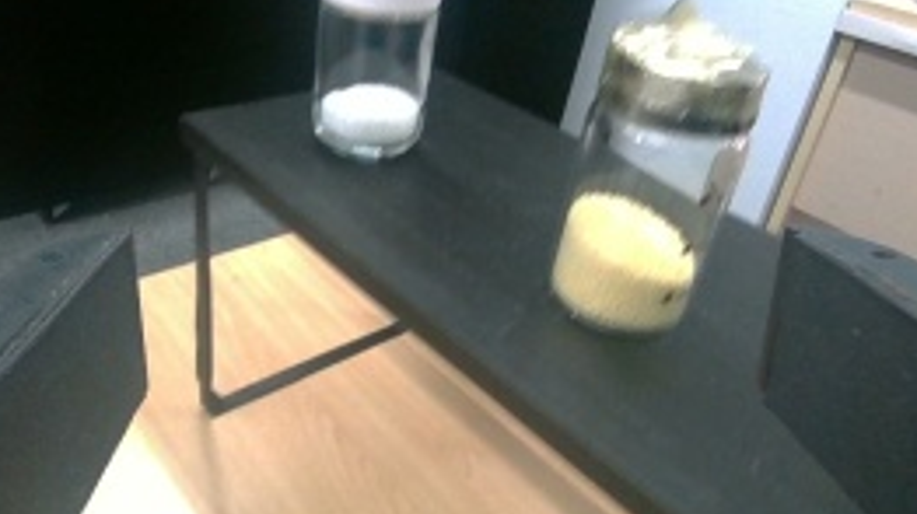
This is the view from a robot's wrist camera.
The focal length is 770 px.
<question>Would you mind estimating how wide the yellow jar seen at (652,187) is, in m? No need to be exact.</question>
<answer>0.06m</answer>
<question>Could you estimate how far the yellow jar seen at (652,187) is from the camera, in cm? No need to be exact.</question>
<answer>27cm</answer>
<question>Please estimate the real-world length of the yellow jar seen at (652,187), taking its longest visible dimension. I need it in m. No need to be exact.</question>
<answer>0.12m</answer>
